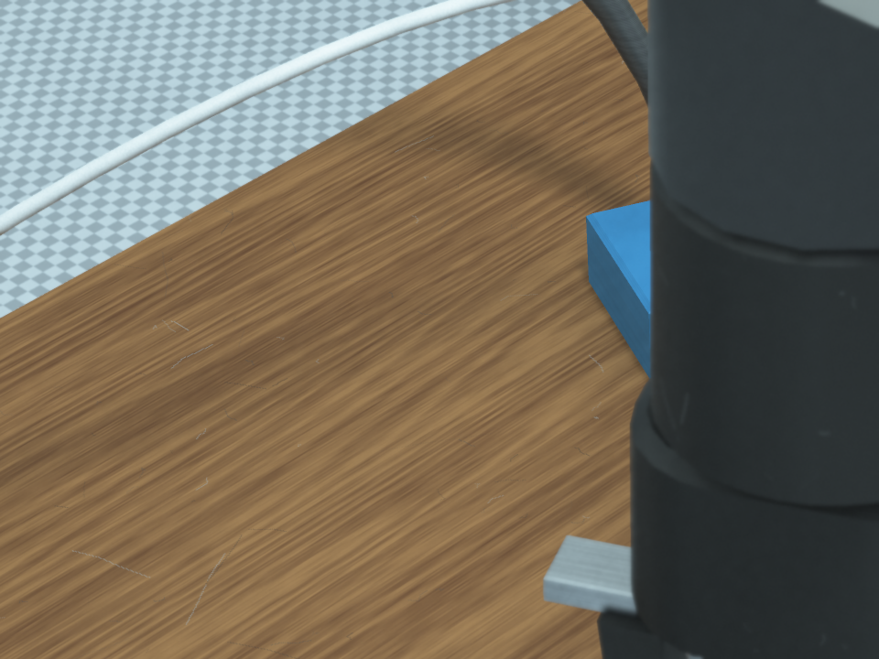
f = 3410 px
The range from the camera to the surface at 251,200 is 138 centimeters.
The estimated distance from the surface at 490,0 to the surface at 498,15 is 215 centimeters.
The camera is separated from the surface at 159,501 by 122 centimeters.
